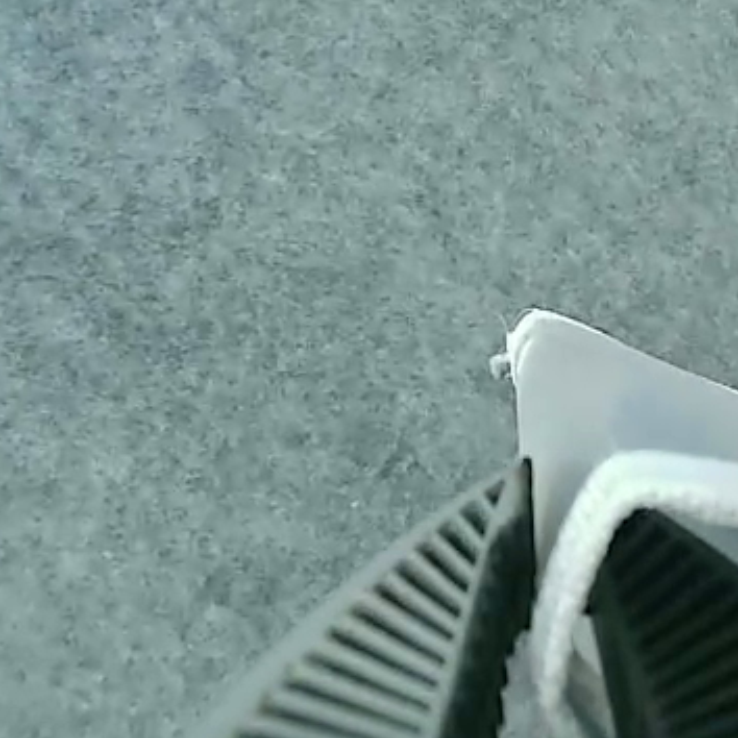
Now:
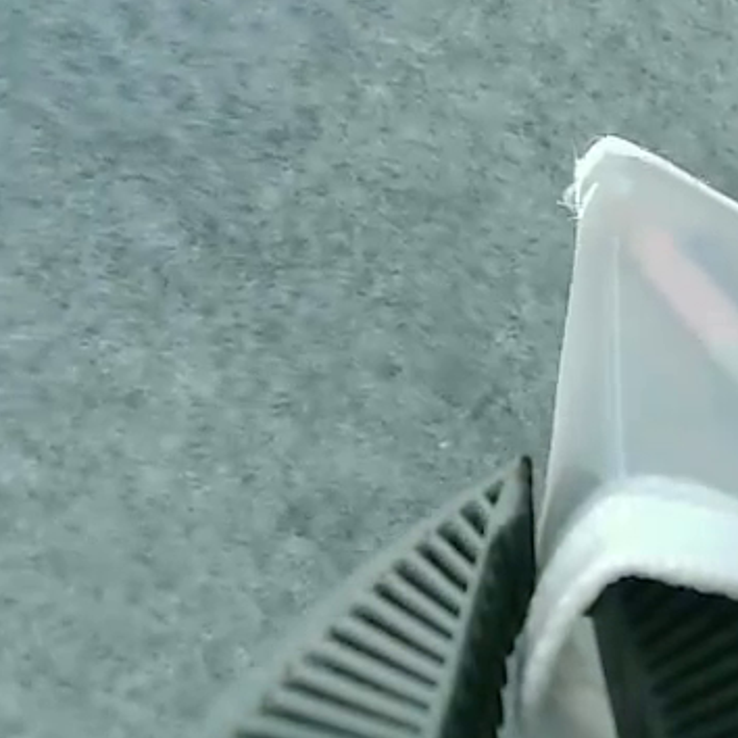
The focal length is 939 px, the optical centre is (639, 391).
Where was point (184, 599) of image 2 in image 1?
[108, 676]
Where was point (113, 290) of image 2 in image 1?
[25, 386]
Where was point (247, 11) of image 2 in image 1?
[143, 115]
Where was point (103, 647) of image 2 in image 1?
[32, 730]
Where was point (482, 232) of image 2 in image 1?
[382, 301]
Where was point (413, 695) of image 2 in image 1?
on the gripper
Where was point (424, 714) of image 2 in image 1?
on the gripper
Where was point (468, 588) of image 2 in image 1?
on the gripper
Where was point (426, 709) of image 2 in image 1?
on the gripper
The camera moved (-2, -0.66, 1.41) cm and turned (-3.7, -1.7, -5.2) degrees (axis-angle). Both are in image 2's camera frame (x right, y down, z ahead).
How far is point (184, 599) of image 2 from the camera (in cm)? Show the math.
Match in image 1: (108, 676)
Lens distortion: small
Corrected for the turn = (108, 676) rotated by (3.7, 1.7, 5.2) degrees = (132, 561)
Parallax in x = 132 − 184 = -52 px
Pixels from centre = 132 − 639 = -507 px
Depth = (focal length × move right − pixels from centre × move ahead) ÷ parallax = (939 × (-2) − (-507) × 1.41) ÷ (-52) = (-1878 − (-714.87)) ÷ (-52) = -1163.13 ÷ (-52) = 22.4 cm
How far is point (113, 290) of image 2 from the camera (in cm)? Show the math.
Match in image 1: (25, 386)
Lens distortion: small
Corrected for the turn = (25, 386) rotated by (3.7, 1.7, 5.2) degrees = (67, 272)
Parallax in x = 67 − 113 = -46 px
Pixels from centre = 67 − 639 = -572 px
Depth = (focal length × move right − pixels from centre × move ahead) ÷ parallax = (939 × (-2) − (-572) × 1.41) ÷ (-46) = (-1878 − (-806.52)) ÷ (-46) = -1071.48 ÷ (-46) = 23.3 cm
